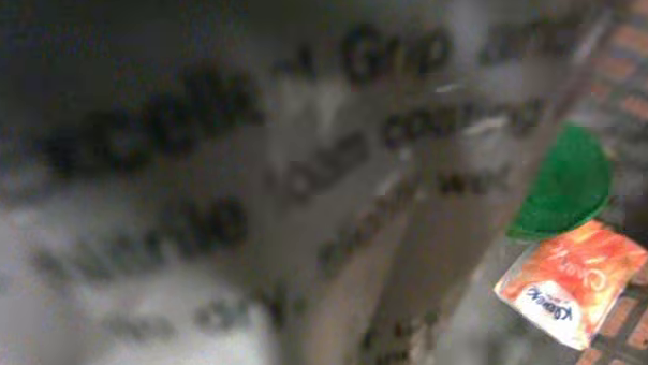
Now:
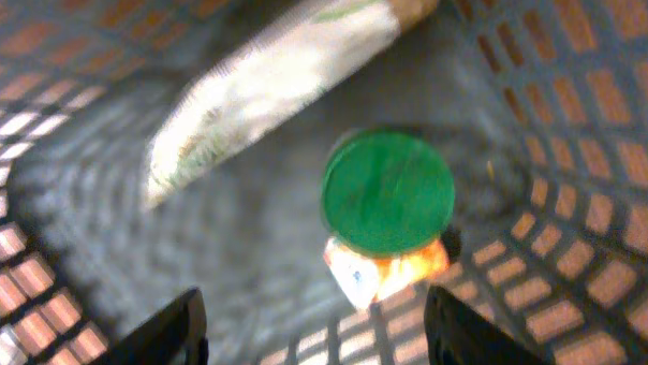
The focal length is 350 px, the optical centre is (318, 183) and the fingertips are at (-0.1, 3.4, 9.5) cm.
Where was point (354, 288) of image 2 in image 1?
[560, 329]
